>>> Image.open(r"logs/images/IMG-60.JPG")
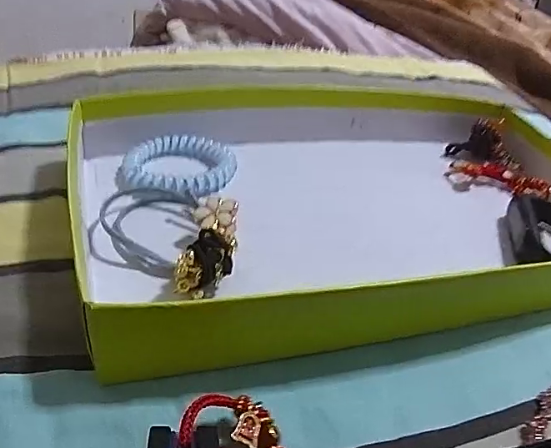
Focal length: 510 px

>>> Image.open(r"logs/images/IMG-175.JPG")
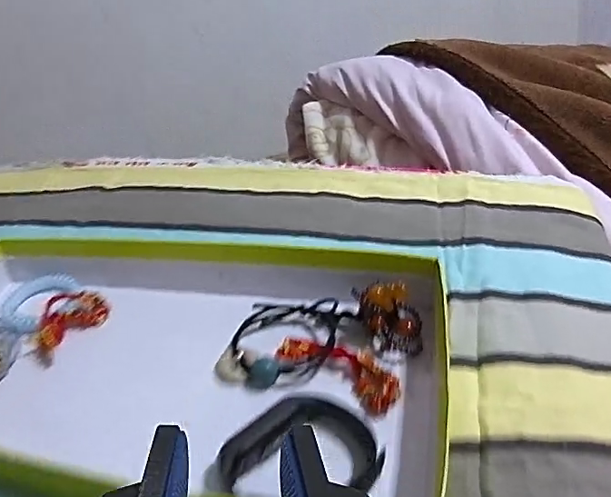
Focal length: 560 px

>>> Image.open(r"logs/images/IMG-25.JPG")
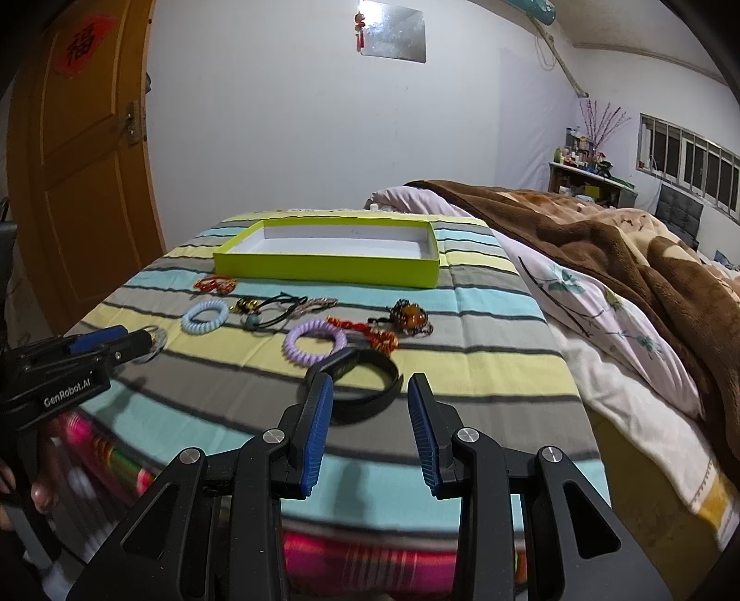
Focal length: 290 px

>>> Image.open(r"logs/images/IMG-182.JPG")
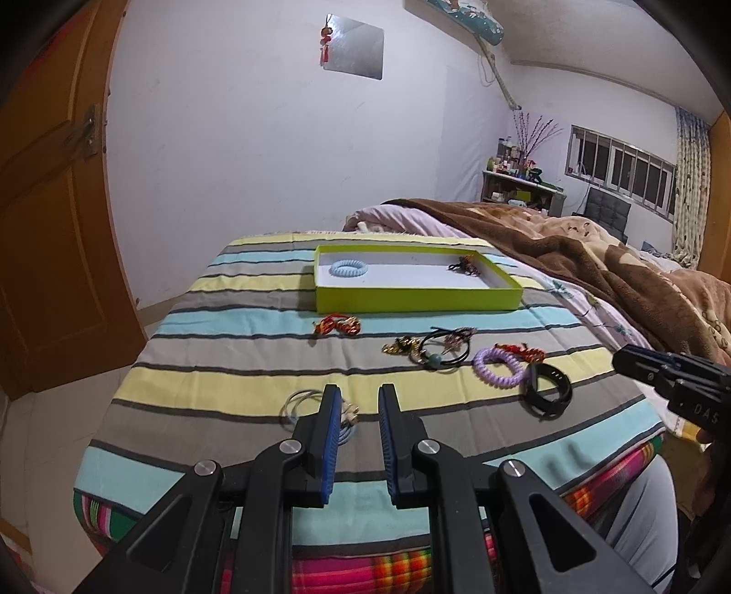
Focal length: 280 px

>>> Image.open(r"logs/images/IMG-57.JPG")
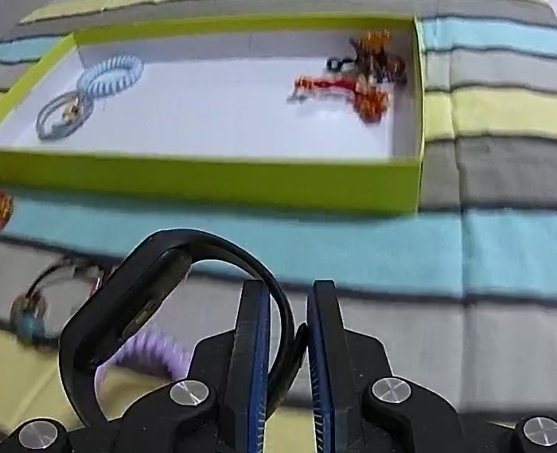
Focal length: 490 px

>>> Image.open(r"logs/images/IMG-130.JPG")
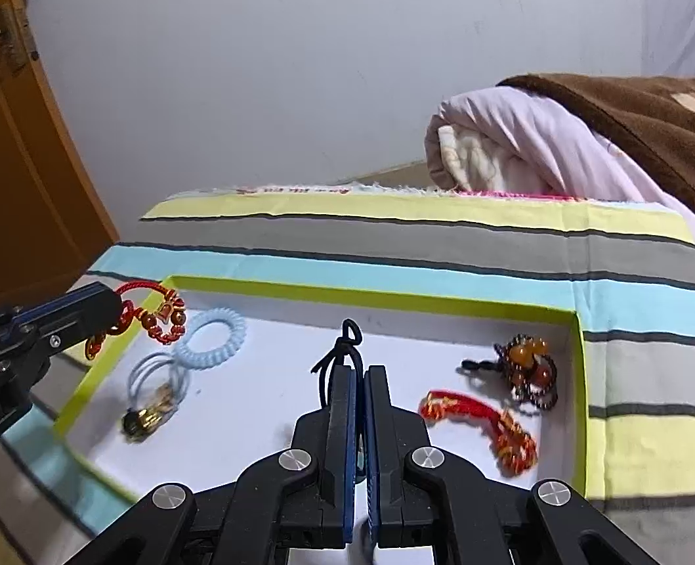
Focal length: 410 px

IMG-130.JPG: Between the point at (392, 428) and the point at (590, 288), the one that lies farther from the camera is the point at (590, 288).
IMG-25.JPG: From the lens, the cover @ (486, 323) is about 25.2 cm away.
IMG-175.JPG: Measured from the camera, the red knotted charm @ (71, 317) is 29.5 cm away.
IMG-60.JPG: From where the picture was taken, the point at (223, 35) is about 66.0 cm away.
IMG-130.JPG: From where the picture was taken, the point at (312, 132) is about 123.0 cm away.
